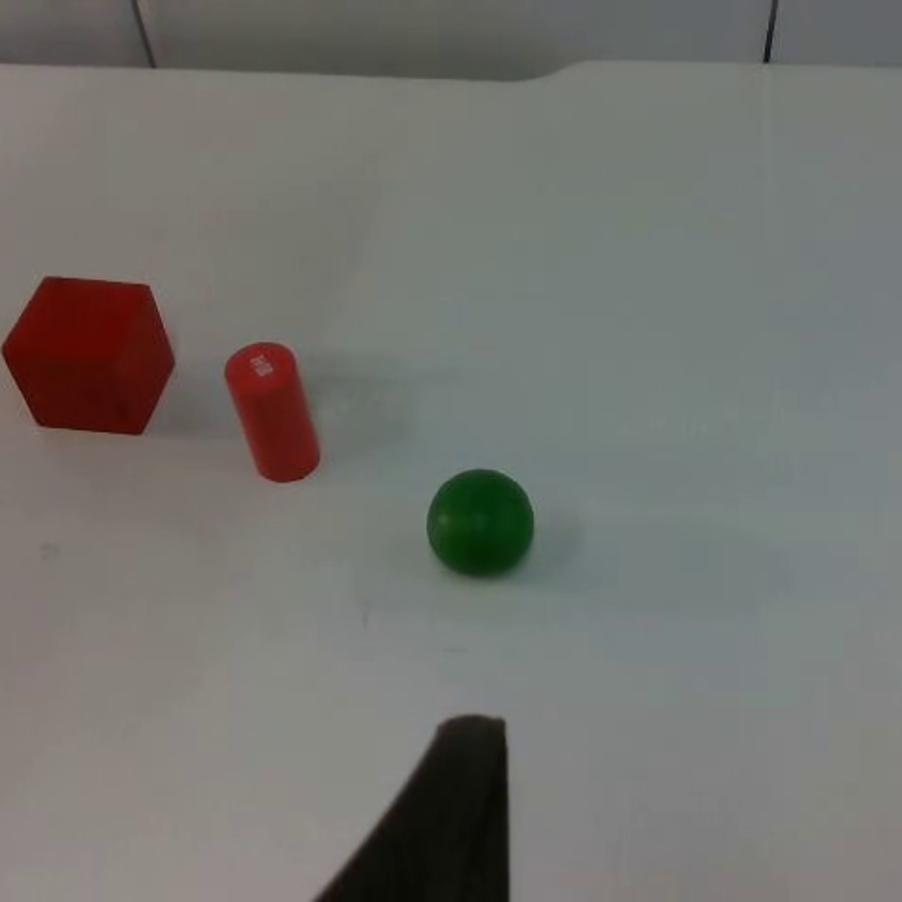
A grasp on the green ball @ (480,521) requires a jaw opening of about 43 mm.
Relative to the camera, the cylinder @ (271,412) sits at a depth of 471 mm.
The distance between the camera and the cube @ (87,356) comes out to 489 mm.
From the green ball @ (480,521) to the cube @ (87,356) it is 187 mm.
